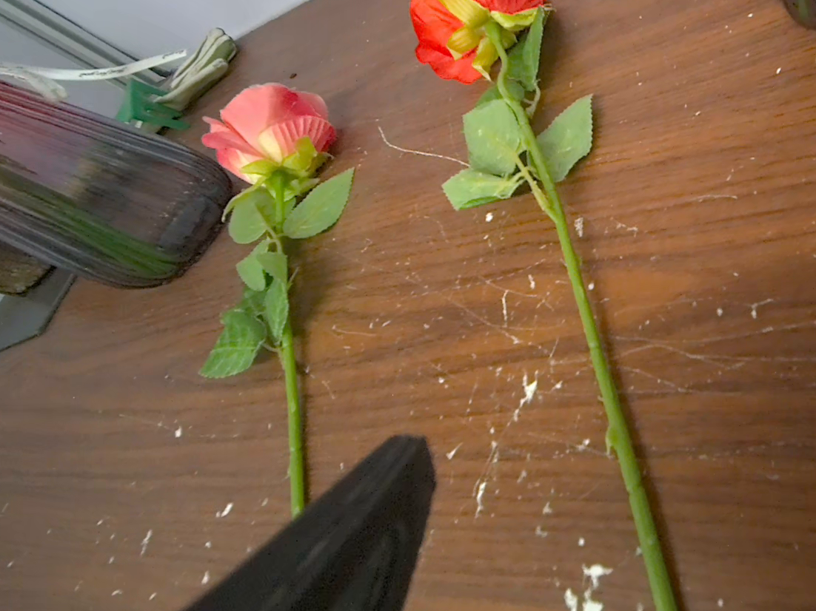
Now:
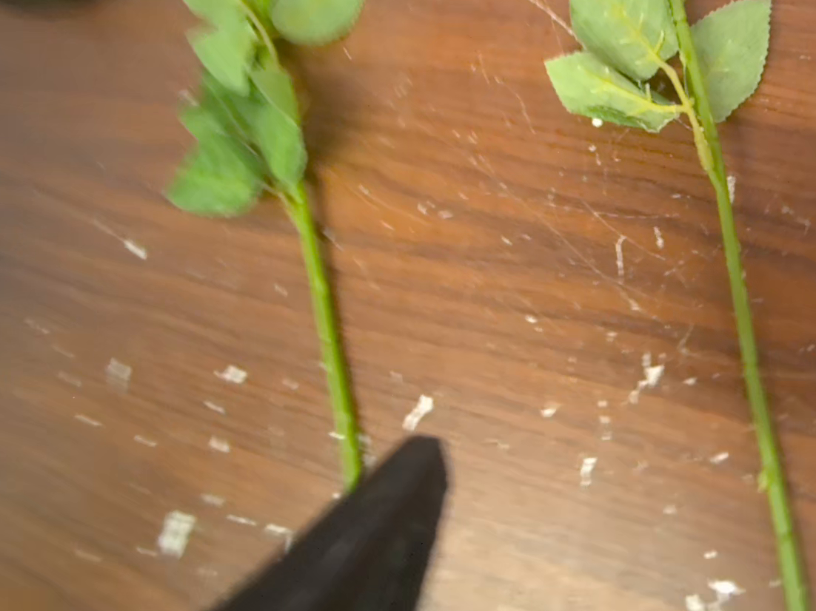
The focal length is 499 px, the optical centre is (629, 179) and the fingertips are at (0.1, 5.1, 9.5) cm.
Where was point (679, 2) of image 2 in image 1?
[524, 116]
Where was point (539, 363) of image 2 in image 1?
[445, 414]
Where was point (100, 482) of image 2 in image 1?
out of view
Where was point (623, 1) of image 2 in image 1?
[495, 132]
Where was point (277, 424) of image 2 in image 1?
[250, 543]
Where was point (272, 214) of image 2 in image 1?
[272, 370]
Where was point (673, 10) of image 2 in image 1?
[519, 121]
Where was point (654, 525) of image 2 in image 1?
[535, 528]
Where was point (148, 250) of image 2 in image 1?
[184, 429]
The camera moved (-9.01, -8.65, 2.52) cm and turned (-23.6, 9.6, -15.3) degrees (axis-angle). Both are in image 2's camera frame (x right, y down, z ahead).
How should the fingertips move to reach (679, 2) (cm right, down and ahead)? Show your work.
Same point in image 1: (524, 116)
Lens distortion: small
With the camera's turn undone = (524, 116) rotated by (23.6, -9.6, 15.3) degrees = (463, -174)
Shift in x = 463 - 679 = -216 px
Pixels from centre = 463 - 629 = -166 px
Depth = (focal length * move right - pixels from centre * move ahead) / shift = (499 * (-9.01) - (-166) * 2.52) / (-216) = (-4495.99 - (-418.32)) / (-216) = -4077.67 / (-216) = 18.9 cm
Right of the camera ≈ 1.9 cm
Down from the camera ≈ -6.3 cm
Offset = (right, down, depth) - fingertips = (1.9, -6.3, 18.9) - (0.1, 5.1, 9.5) = (1.8, -11.4, 9.4) cm
Would the fingertips close on that exact spot? no
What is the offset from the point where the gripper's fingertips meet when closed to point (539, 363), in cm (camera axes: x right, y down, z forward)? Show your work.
Same point in image 1: (445, 414)
Lens distortion: small
With the camera's turn undone = (445, 414) rotated by (23.6, -9.6, 15.3) degrees = (333, 138)
Shift in y = 138 - 363 = -225 px
Pixels from centre = 138 - 179 = -41 px
Depth = (focal length * move down - pixels from centre * move ahead) / shift = (499 * (-8.65) - (-41) * 2.52) / (-225) = (-4316.35 - (-103.32)) / (-225) = -4213.03 / (-225) = 18.7 cm
Right of the camera ≈ -3.4 cm
Down from the camera ≈ 6.5 cm
Offset = (right, down, depth) - fingertips = (-3.4, 6.5, 18.7) - (0.1, 5.1, 9.5) = (-3.5, 1.4, 9.2) cm
Would the fingertips close on that exact spot? no
